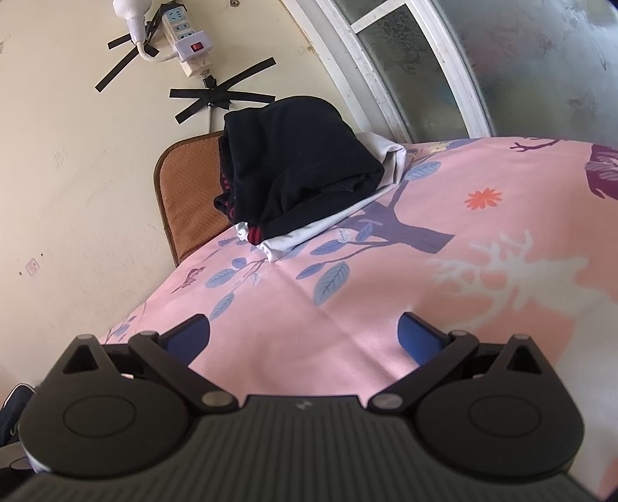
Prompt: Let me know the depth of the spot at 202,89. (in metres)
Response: Roughly 0.480 metres

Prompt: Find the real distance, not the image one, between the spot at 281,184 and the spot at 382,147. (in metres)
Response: Roughly 0.127 metres

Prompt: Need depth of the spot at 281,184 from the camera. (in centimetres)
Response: Roughly 33.9 centimetres

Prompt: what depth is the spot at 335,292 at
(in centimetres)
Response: Roughly 22.2 centimetres

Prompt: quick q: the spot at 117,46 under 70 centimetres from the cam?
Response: Yes

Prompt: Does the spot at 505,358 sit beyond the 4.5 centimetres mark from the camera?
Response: Yes

